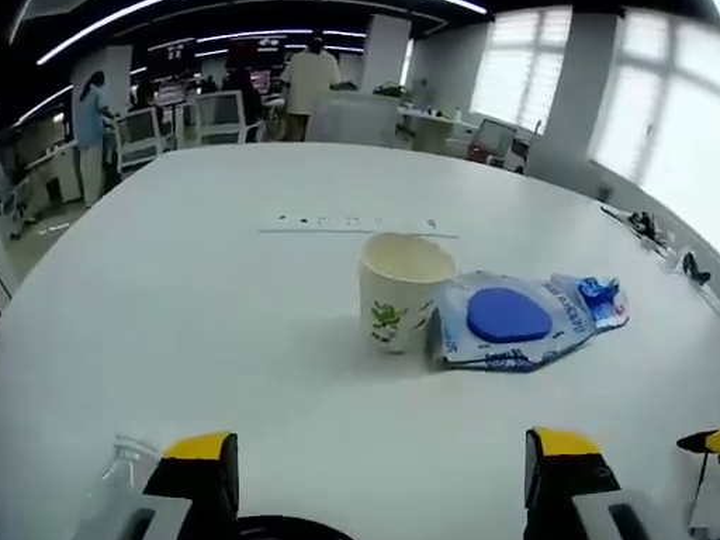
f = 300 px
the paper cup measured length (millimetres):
87
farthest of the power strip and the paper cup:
power strip
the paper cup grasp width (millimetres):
60
